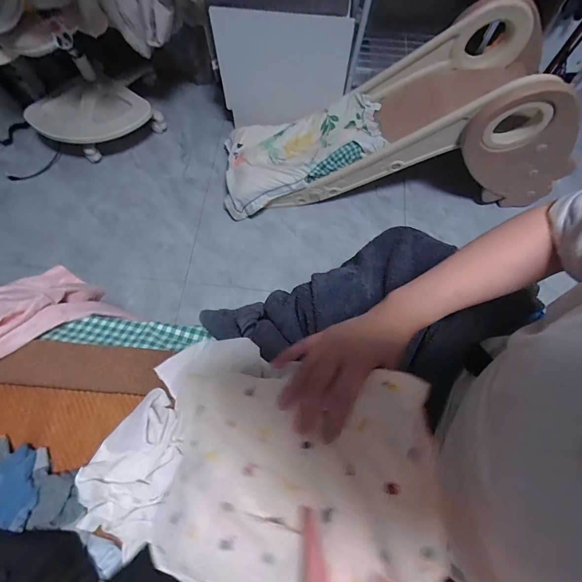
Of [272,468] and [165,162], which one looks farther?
[165,162]

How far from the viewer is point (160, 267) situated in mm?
1254

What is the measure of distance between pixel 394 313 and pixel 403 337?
0.030 metres

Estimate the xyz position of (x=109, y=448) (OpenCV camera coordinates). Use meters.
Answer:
(-0.269, 0.234, 0.516)

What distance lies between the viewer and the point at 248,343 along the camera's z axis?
1.857 ft

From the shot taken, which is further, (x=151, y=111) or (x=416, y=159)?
(x=151, y=111)

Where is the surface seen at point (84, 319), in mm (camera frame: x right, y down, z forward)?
(-398, 55, 671)

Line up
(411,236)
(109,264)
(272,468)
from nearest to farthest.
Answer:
(272,468), (411,236), (109,264)

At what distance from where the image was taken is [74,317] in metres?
0.662

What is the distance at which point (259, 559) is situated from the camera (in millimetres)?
312

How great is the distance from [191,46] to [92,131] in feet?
1.720

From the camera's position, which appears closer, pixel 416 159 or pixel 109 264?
pixel 416 159

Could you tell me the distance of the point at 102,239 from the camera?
4.226 ft

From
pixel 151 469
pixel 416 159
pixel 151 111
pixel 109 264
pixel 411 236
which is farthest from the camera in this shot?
pixel 151 111

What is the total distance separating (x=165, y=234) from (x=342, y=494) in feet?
3.884

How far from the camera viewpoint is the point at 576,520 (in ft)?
0.661

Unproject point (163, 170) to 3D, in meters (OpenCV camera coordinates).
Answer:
(-0.513, -0.485, 1.405)

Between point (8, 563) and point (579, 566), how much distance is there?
0.628 m

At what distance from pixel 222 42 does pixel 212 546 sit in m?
1.405

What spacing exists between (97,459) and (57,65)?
4.670 feet

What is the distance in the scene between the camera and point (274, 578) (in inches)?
11.75

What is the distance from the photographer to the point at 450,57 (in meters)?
1.139

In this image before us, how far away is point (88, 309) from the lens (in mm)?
686
